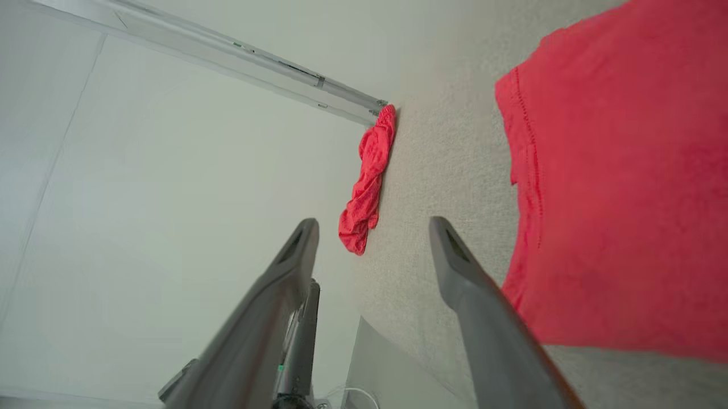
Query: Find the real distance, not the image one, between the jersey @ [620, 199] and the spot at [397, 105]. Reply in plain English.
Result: My estimate is 469 mm.
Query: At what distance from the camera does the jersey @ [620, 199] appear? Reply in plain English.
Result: I'd say 113 mm.
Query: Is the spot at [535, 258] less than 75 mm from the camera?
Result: No
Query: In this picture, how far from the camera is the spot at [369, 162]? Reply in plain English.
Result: The depth is 510 mm.
